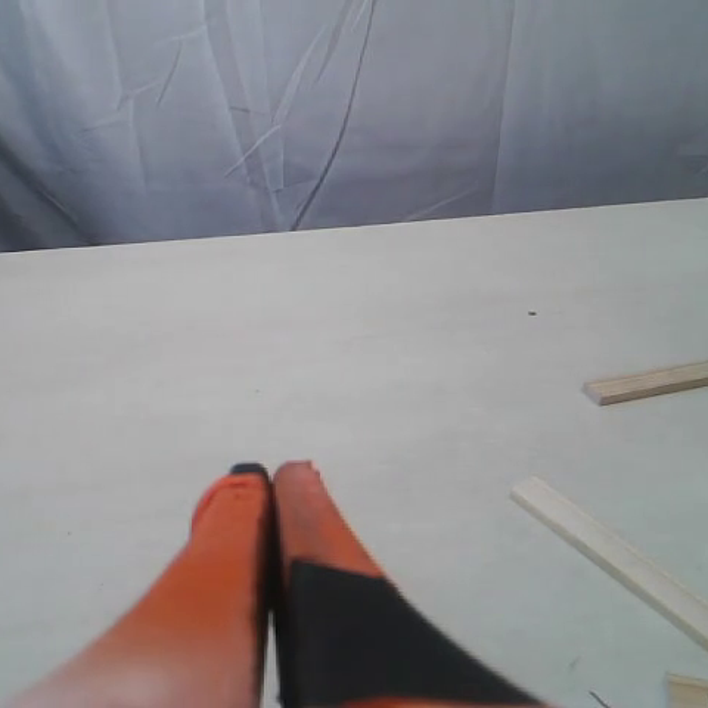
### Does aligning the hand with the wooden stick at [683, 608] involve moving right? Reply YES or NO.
YES

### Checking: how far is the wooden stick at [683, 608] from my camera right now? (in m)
0.318

